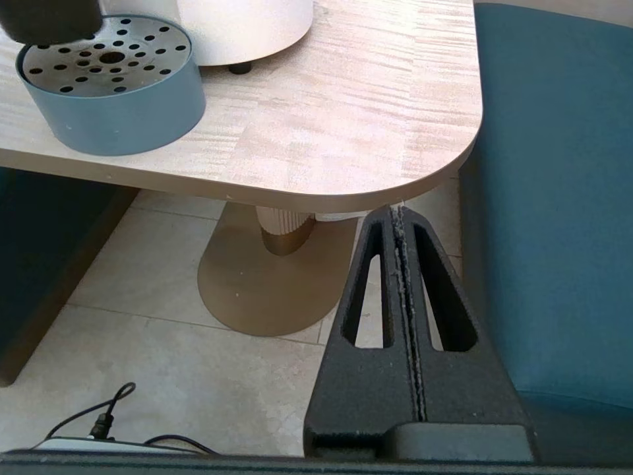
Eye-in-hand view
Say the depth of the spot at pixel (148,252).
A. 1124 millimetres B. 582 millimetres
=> A
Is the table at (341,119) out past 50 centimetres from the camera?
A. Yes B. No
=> B
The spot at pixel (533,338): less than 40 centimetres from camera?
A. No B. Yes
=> A
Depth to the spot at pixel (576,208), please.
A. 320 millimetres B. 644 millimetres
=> B
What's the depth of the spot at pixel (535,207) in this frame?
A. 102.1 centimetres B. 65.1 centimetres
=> B
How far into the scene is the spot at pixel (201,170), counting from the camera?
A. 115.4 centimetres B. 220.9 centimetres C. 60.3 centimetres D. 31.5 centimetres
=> D
